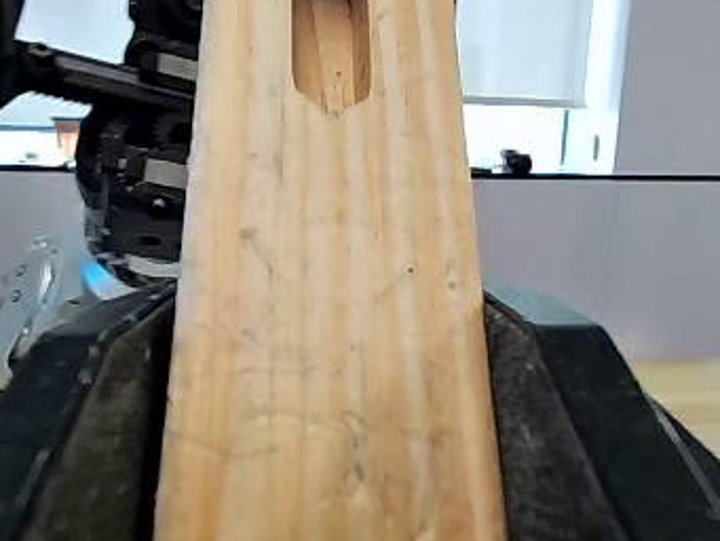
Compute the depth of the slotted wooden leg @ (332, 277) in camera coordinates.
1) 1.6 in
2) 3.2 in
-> 2) 3.2 in
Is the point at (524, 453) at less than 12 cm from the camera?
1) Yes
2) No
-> 1) Yes
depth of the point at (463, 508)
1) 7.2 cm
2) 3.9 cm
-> 1) 7.2 cm
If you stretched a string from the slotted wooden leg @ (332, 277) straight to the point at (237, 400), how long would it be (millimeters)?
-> 19 mm.
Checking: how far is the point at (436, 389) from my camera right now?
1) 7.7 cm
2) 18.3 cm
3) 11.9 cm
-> 1) 7.7 cm
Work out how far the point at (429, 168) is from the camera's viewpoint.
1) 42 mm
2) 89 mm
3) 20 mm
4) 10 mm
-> 2) 89 mm
